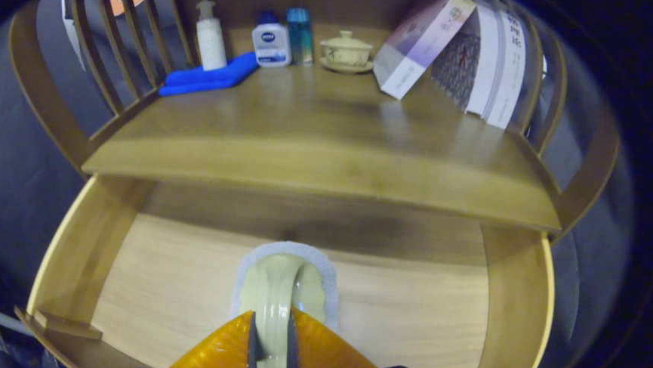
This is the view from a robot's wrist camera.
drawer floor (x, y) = (x=411, y=310)
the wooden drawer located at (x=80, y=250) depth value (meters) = 0.16
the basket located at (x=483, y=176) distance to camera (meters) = Not visible.
